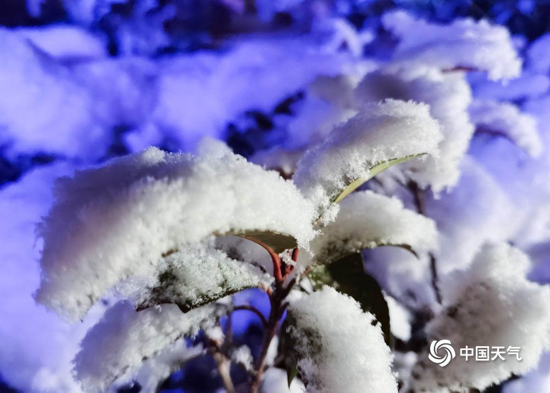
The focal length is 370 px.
(1) Which is the closer of the two, the green leaf near (x=198, y=280) or the plant stem near (x=254, y=311)?
Solution: The green leaf
(2) What's nearer the camera in this picture, the thin twig near (x=433, y=261) or the red stem near (x=273, y=258)?
Solution: The red stem
(3) Please tell me the depth of pixel (x=507, y=26) as seen from the camera.
Solution: 18.0 cm
(4) Tell me how much more distant pixel (x=507, y=305) is than pixel (x=109, y=205).
Solution: 5.7 cm
(5) Please estimate how far the thin twig near (x=433, y=261) lies from pixel (x=154, y=204).
Solution: 12.3 cm
